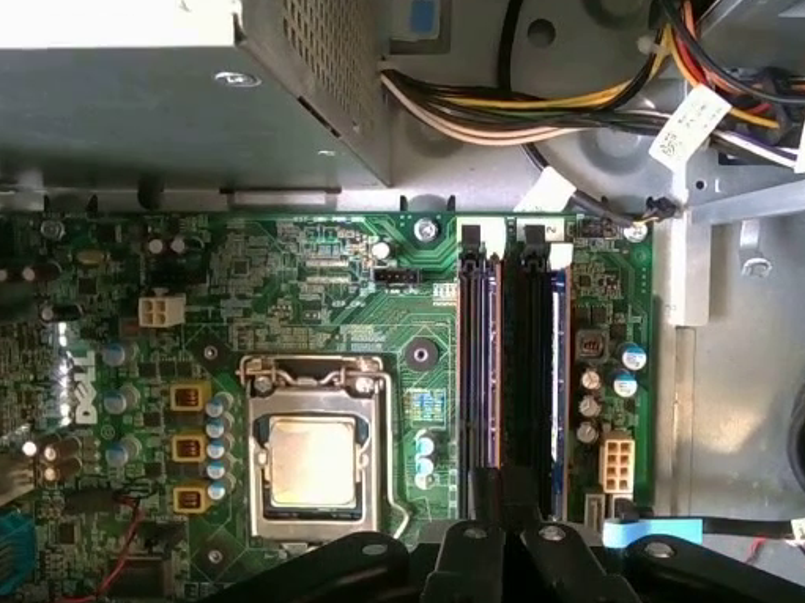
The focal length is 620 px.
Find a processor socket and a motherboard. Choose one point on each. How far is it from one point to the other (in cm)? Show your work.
Processor socket: at (319, 410), depth ≈ 21.6 cm
Motherboard: at (204, 395), depth ≈ 21.6 cm
Offset in the image plane ≈ 4.1 cm
Depth offset = 21.6 - 21.6 = 0.0 cm
Distance = sqrt(offset in the image plane^2 + depth offset^2) = sqrt(4.1^2 + 0.0^2) = 4.1 cm
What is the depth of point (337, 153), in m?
0.150
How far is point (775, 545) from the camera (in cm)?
23.3
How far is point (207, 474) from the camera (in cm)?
22.2
